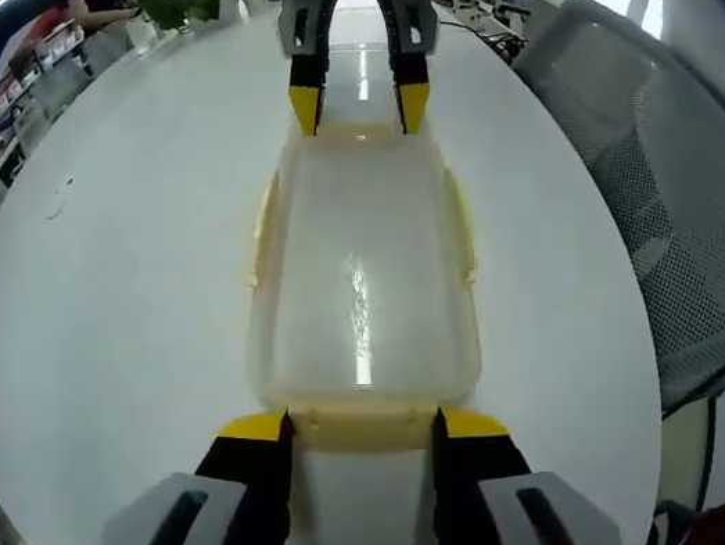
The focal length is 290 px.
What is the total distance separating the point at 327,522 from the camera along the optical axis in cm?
10.3

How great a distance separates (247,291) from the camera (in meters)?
0.16

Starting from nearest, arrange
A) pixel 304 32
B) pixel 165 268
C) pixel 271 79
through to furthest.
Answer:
pixel 304 32 → pixel 165 268 → pixel 271 79

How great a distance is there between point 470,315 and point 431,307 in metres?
0.02

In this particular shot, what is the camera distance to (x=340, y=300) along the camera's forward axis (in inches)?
5.69

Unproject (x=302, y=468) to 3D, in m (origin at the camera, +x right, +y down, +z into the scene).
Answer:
(-0.030, 0.093, 0.116)

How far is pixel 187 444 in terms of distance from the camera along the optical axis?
0.12m

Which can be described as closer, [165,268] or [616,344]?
[616,344]

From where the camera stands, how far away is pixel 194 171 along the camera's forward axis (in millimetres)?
208

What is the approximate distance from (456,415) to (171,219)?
0.22 metres

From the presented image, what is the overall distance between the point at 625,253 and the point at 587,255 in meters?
0.05

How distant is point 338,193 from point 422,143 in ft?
0.26

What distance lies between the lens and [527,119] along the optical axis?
229 mm

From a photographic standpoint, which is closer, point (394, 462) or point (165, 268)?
point (394, 462)

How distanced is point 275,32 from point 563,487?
2.045 ft

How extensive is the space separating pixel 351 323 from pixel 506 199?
13.6cm

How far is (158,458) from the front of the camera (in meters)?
0.11

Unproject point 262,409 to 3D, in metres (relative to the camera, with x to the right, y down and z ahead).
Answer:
(-0.050, 0.067, 0.128)

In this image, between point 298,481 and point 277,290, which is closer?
point 298,481

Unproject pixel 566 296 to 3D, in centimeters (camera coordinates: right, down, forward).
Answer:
(12.5, 1.4, 14.9)

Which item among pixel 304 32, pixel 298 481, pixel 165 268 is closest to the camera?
pixel 298 481

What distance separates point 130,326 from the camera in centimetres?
15.0

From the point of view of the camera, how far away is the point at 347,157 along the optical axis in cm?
18.8
